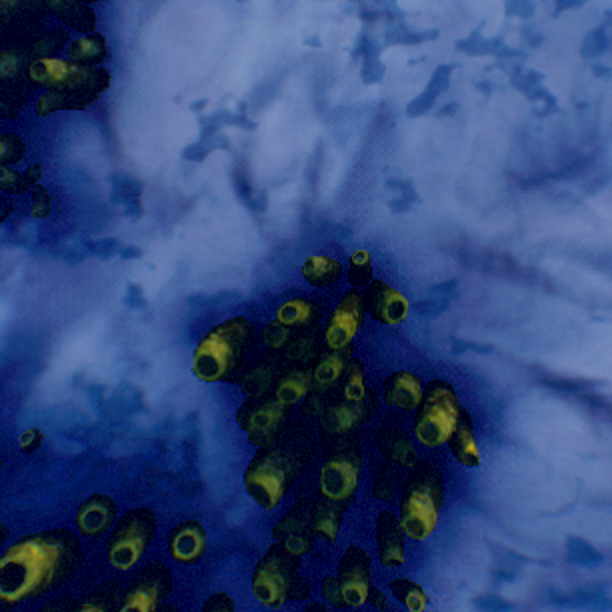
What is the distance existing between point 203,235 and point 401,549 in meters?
1.79

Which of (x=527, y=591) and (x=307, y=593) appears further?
(x=307, y=593)

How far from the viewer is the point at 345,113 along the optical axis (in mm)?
3122

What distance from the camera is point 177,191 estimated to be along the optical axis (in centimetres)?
340

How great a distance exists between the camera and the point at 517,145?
3.03 m

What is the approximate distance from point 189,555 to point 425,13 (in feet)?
9.01

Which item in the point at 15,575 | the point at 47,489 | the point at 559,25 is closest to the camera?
the point at 559,25

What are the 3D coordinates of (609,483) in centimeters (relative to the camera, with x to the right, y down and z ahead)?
(138, 78, 294)

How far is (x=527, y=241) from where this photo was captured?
304 cm

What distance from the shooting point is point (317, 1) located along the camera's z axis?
2937mm

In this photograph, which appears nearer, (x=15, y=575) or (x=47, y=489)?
(x=15, y=575)

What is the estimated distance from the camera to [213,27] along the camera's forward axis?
120 inches

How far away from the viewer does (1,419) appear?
376 cm

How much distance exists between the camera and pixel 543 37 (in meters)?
2.94

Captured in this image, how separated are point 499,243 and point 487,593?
5.30ft

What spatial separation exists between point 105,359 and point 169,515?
857 millimetres

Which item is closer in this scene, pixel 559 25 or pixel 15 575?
pixel 559 25

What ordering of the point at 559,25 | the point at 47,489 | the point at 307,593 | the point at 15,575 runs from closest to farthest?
the point at 559,25, the point at 15,575, the point at 307,593, the point at 47,489

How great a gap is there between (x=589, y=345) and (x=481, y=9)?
172 cm

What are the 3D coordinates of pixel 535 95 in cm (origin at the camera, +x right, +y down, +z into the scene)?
(116, -106, 299)

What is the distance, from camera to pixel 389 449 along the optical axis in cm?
320

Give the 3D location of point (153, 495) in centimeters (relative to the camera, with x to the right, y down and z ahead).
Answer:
(-76, 93, 362)

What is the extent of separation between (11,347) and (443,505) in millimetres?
2432
